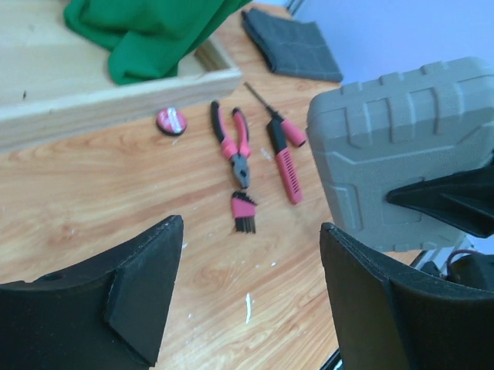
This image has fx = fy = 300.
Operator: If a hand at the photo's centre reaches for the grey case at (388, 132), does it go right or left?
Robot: right
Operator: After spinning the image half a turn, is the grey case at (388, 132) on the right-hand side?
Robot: no
